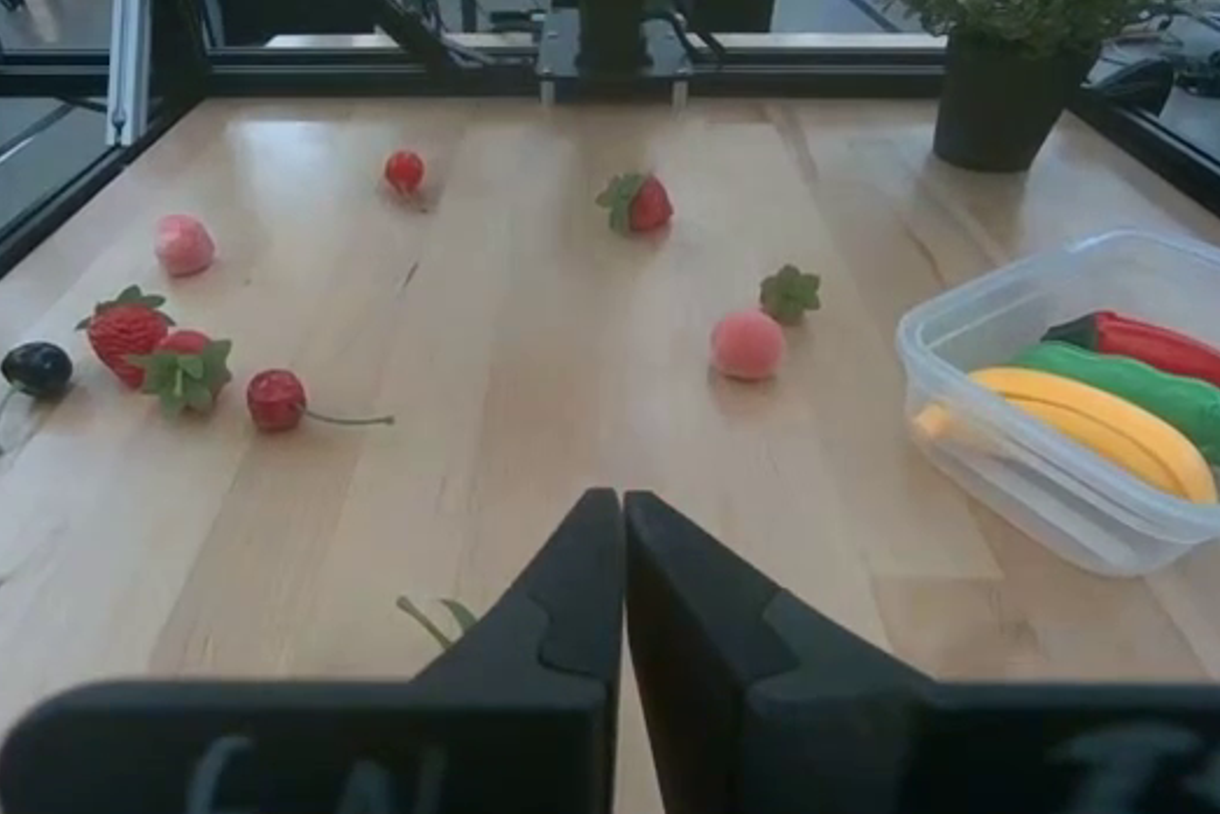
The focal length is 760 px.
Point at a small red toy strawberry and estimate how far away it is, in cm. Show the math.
Pixel: (124, 327)
Endpoints: (102, 361), (165, 298)
Apparent size = √((165 − 102)² + (361 − 298)²) = 89 px
Real size ≈ 4.0 cm
Distance = focal length × real size ÷ apparent size = 760 × 4.0 ÷ 89 = 34.2 cm
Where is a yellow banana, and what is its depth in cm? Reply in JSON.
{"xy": [1078, 409], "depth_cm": 27.1}
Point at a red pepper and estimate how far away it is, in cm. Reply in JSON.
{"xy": [1109, 332], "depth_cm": 31.5}
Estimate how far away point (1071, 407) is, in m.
0.272
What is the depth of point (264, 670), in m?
0.234
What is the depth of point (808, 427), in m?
0.317
